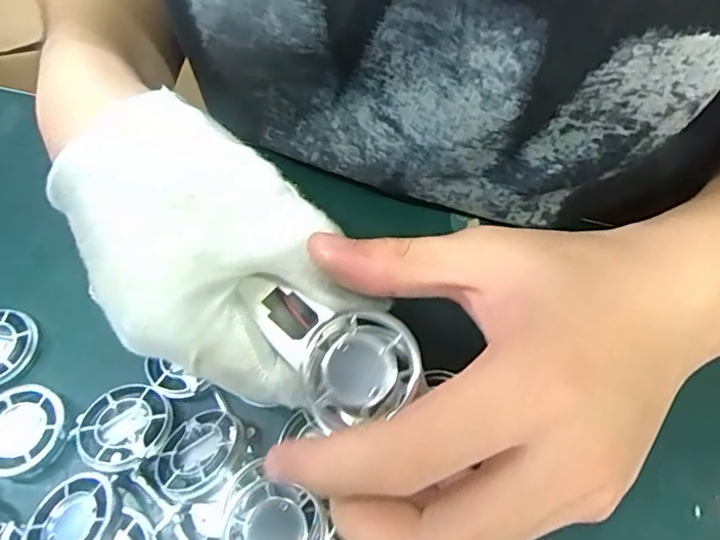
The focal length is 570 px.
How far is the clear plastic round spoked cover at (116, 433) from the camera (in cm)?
25.2
